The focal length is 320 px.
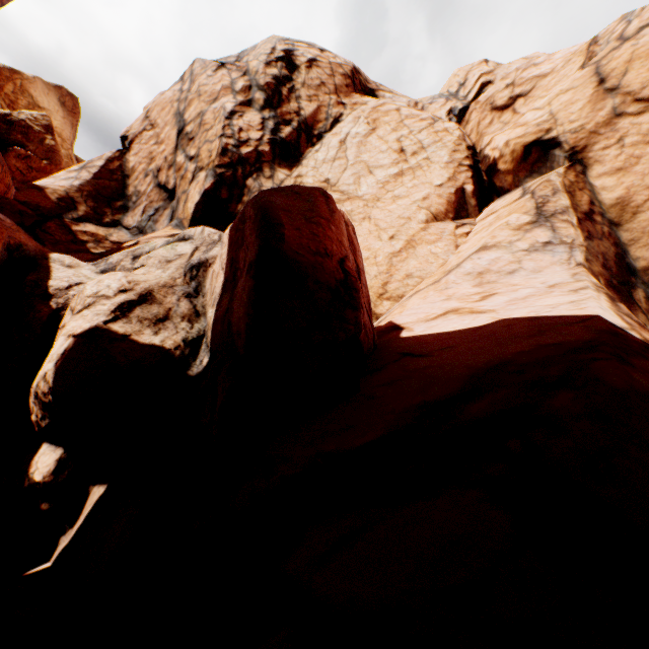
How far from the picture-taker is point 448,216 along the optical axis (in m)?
14.9

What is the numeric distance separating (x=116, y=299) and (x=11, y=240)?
6003 mm

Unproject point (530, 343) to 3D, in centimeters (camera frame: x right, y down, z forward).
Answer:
(277, 25, 435)

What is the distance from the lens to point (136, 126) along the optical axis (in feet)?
78.9

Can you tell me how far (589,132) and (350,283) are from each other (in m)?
14.6

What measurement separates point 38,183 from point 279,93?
16.2 meters

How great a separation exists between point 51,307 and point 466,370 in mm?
10338

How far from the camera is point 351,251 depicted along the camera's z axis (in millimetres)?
5934

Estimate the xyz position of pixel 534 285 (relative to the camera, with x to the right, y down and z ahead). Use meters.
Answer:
(4.92, -0.91, 7.59)

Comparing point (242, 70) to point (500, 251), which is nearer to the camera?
point (500, 251)

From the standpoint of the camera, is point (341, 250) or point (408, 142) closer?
point (341, 250)

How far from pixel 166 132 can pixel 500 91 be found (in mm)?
21018

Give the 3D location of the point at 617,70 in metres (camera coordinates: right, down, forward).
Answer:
(11.55, -10.03, 12.81)

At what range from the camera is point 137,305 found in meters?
6.53

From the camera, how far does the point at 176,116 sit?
71.2 ft

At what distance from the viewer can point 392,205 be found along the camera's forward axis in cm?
1547

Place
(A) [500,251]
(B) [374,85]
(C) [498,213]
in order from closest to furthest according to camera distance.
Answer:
1. (A) [500,251]
2. (C) [498,213]
3. (B) [374,85]

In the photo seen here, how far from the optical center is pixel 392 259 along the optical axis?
12.7m

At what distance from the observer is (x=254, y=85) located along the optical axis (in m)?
20.3

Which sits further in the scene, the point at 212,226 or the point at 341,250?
the point at 212,226

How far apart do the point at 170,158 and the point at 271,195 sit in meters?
19.9

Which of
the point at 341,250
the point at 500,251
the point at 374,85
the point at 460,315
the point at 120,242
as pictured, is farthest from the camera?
the point at 374,85

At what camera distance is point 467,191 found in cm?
1592
